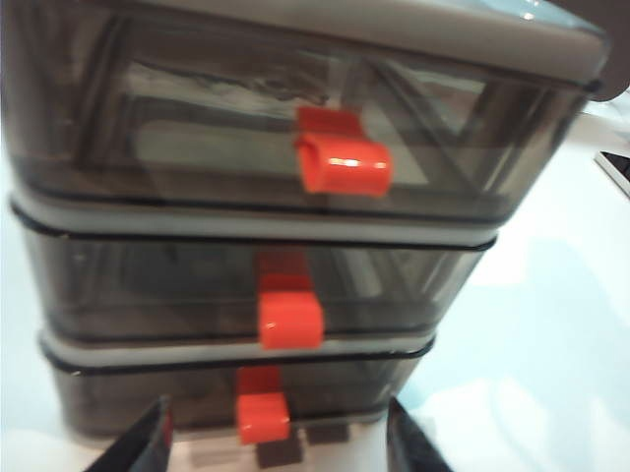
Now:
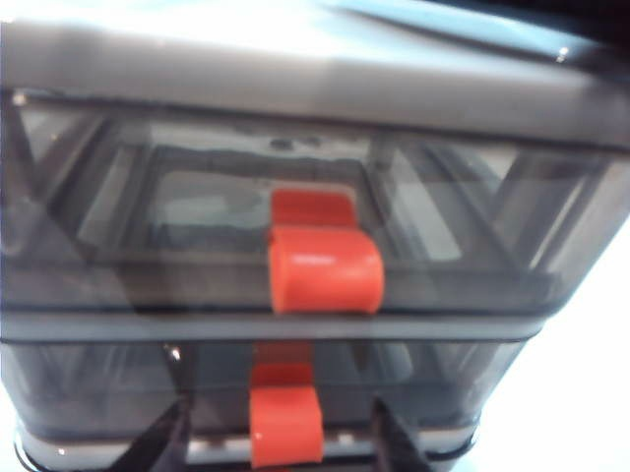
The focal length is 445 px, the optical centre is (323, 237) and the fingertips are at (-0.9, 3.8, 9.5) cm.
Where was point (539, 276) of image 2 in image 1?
[492, 196]
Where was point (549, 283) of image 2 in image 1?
[500, 201]
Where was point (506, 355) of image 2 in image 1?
[467, 265]
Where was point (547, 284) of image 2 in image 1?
[499, 202]
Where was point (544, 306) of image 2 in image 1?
[497, 218]
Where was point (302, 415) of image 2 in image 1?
[306, 308]
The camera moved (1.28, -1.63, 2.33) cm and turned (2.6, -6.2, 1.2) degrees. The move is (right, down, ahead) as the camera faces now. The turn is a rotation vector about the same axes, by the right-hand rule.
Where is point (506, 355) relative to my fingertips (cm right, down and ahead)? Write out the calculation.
Same point in image 1: (467, 265)
Lens distortion: small
Without the rotation = (467, 265) rotated by (-2.6, 6.2, -1.2) degrees = (524, 283)
Parallax in y = 283 - 355 = -72 px
Pixels from centre = 283 - 237 = 46 px
Depth = (focal length · move down - pixels from centre · move ahead) / parallax = (445 · (-1.63) - 46 · 2.33) / (-72) = (-725.35 - 107.18) / (-72) = -832.53 / (-72) = 11.6 cm
Right of the camera = (x - centre x) · depth / focal length = (506 - 323) · 11.6 / 445 = 4.8 cm
Down from the camera = (y - centre y) · depth / focal length = (355 - 237) · 11.6 / 445 = 3.1 cm
From the fingertips = (right, down, depth) - fingertips = (4.8, 3.1, 11.6) - (-0.9, 3.8, 9.5) = (5.7, -0.7, 2.1) cm
Would closing now pinch that exact spot? no
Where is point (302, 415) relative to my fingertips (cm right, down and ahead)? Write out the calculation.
Same point in image 1: (306, 308)
Lens distortion: small
Without the rotation = (306, 308) rotated by (-2.6, 6.2, -1.2) degrees = (356, 329)
Parallax in y = 329 - 415 = -86 px
Pixels from centre = 329 - 237 = 92 px
Depth = (focal length · move down - pixels from centre · move ahead) / parallax = (445 · (-1.63) - 92 · 2.33) / (-86) = (-725.35 - 214.36) / (-86) = -939.71 / (-86) = 10.9 cm
Right of the camera = (x - centre x) · depth / focal length = (302 - 323) · 10.9 / 445 = -0.5 cm
Down from the camera = (y - centre y) · depth / focal length = (415 - 237) · 10.9 / 445 = 4.4 cm
From the fingertips = (right, down, depth) - fingertips = (-0.5, 4.4, 10.9) - (-0.9, 3.8, 9.5) = (0.4, 0.6, 1.4) cm
Would closing now pinch that exact spot? maybe
